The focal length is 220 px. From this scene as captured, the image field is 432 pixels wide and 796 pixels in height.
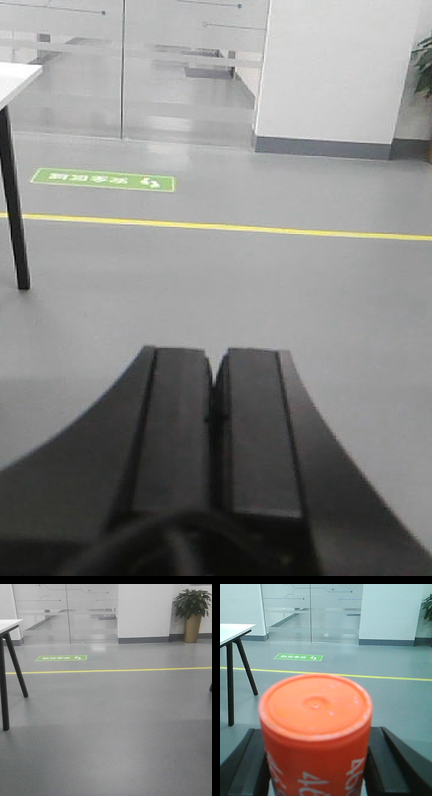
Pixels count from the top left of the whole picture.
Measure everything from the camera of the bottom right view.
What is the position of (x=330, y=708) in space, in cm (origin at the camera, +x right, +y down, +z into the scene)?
(0.2, 0.7, 8.3)

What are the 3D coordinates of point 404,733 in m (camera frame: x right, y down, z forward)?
(0.607, 0.337, 1.760)

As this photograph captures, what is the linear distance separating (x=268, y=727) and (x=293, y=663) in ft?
10.23

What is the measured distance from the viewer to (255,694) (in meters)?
2.25

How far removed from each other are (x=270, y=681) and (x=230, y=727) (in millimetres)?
888

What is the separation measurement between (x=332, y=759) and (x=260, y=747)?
34 mm

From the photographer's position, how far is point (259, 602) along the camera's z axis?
3.96m

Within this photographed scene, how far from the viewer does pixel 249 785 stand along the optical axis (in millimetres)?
74

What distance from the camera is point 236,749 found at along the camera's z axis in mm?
90

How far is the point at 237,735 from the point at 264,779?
5.812 feet

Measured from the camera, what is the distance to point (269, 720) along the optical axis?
77 mm

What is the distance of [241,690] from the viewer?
2.38 m

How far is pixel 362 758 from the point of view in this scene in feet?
0.28

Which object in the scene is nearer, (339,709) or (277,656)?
(339,709)

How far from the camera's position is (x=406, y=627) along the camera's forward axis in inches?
148.22

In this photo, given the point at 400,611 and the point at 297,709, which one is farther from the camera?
the point at 400,611

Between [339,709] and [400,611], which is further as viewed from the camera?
[400,611]
